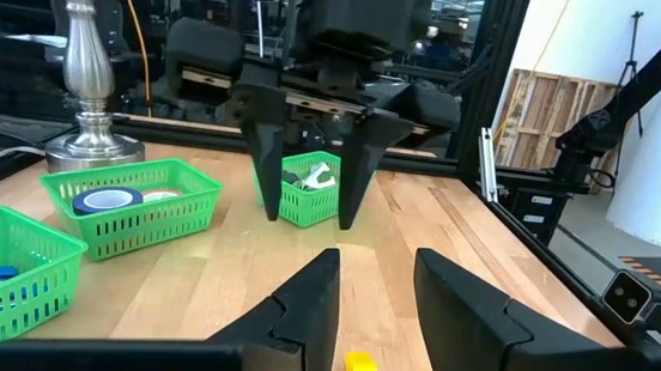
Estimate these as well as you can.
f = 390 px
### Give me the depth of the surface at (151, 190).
49.9 centimetres.

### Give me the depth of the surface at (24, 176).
52.3 centimetres.

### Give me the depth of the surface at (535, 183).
80.6 centimetres.

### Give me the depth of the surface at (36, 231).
32.5 centimetres.

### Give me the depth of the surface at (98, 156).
53.7 centimetres.

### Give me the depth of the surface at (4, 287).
25.6 centimetres.

